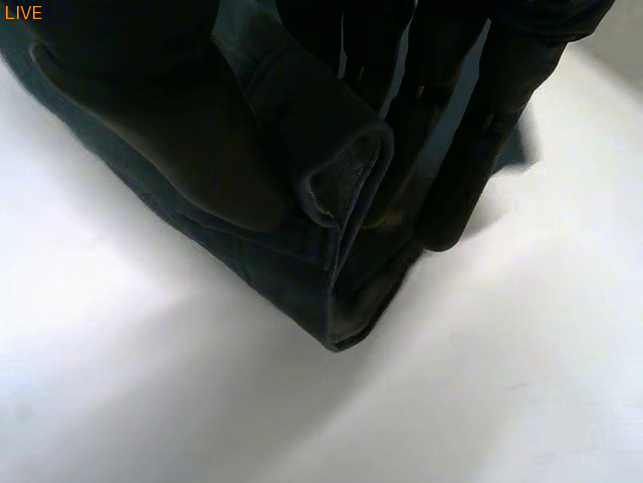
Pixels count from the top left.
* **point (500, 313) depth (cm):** 25
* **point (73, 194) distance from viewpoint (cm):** 20
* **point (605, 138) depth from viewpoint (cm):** 46
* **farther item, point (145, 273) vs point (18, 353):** point (145, 273)
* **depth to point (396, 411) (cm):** 19
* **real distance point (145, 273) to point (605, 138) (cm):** 51
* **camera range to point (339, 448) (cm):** 17
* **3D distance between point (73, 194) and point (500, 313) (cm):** 25
